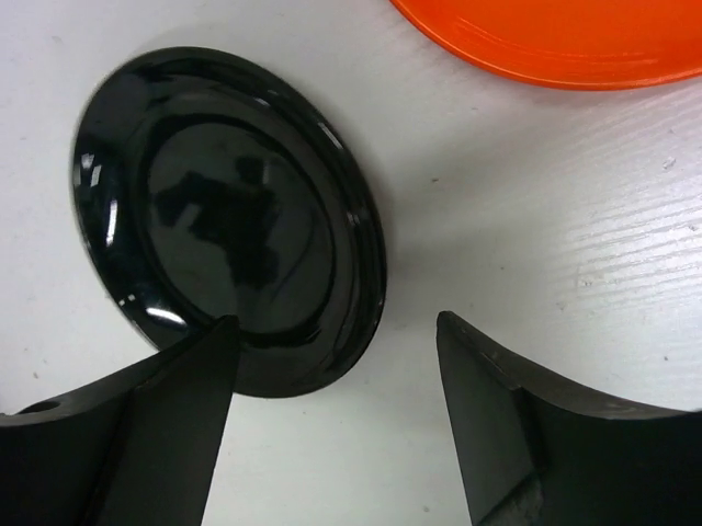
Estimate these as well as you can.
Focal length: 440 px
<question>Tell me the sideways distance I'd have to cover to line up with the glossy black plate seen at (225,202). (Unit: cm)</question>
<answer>4.7 centimetres left</answer>
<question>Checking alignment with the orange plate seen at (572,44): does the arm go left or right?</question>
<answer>right</answer>
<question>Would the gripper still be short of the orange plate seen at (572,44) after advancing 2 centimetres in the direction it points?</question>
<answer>yes</answer>
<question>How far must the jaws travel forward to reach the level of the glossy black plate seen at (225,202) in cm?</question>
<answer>roughly 5.4 centimetres</answer>
